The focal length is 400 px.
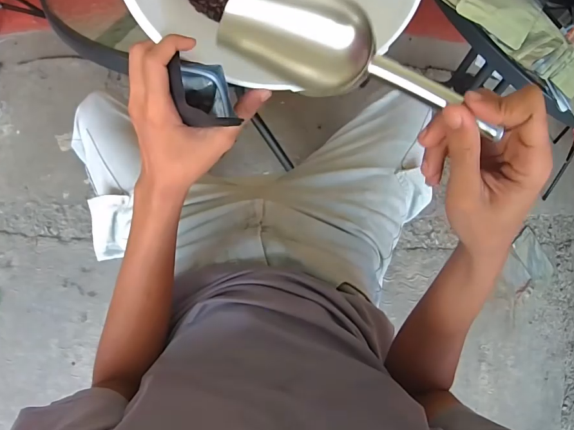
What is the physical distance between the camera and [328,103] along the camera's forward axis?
1182 mm

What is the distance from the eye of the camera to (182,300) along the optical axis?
0.397 m

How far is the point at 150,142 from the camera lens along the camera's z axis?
0.291m

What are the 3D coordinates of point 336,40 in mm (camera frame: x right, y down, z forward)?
(35, -108, 233)

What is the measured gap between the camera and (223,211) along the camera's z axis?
0.490 meters

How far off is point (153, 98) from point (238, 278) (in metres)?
0.205

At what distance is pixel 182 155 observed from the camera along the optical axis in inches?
12.00

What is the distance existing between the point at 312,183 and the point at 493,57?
1.210 ft

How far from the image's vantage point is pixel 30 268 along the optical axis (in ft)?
3.038

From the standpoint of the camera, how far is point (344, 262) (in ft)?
1.515

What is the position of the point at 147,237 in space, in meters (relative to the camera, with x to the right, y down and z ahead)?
(-0.121, 0.021, 0.331)

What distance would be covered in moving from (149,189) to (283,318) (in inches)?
6.73

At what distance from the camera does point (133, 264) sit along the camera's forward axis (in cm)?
33.9

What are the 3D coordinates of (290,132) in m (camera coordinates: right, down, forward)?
(0.014, -0.243, 1.168)

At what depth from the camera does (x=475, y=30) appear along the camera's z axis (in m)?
0.525
